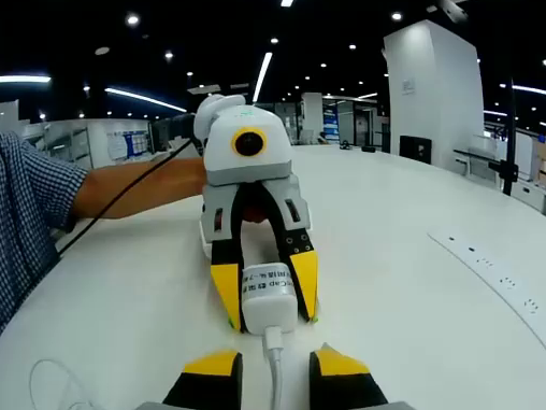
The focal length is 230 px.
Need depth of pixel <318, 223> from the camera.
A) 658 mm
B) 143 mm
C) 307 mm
C
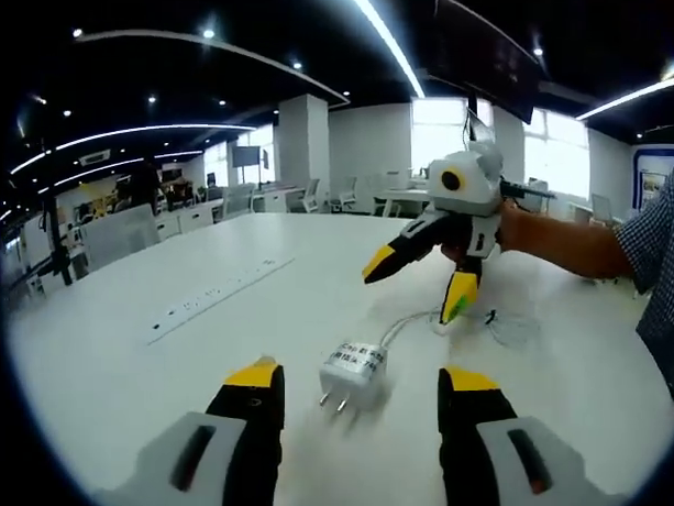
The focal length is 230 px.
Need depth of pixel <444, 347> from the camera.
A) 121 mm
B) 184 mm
B
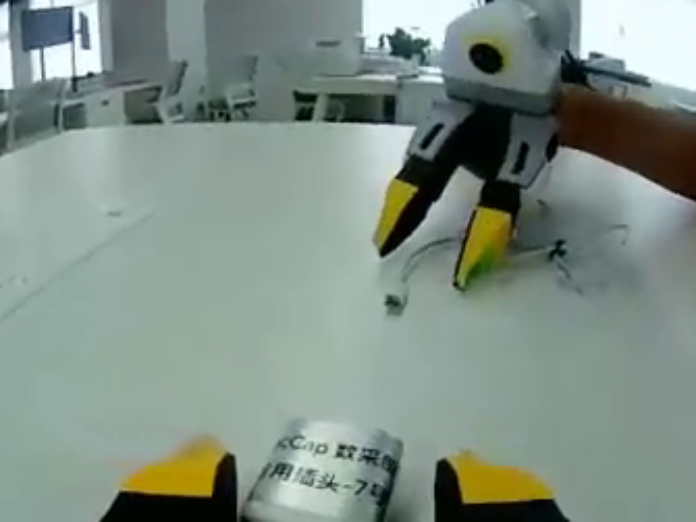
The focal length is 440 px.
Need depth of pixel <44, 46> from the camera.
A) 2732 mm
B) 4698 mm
A
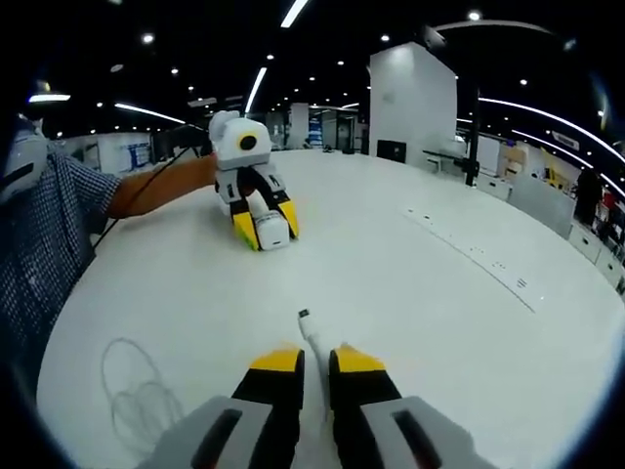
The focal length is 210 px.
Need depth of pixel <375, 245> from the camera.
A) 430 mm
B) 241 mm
B
